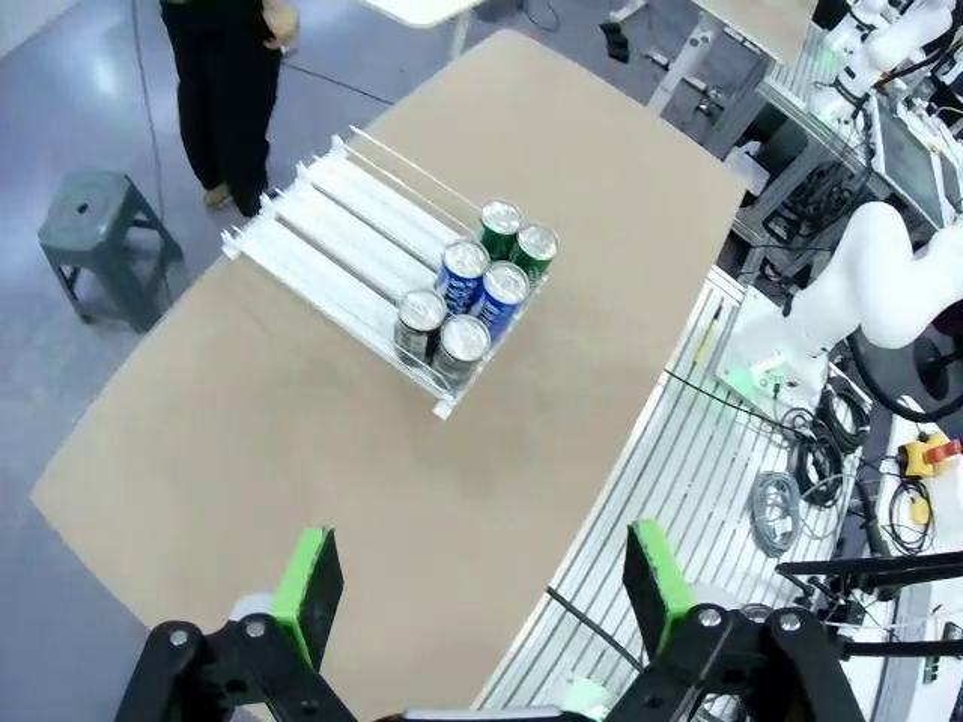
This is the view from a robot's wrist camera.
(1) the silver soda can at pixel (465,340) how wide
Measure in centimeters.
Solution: approx. 4.8 cm
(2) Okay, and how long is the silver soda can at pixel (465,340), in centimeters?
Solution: approx. 7.4 cm
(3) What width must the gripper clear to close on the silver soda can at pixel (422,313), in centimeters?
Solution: approx. 4.7 cm
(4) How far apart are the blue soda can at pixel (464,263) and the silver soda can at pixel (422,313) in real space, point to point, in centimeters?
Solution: approx. 7.3 cm
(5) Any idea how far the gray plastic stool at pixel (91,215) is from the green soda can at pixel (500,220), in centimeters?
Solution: approx. 118.5 cm
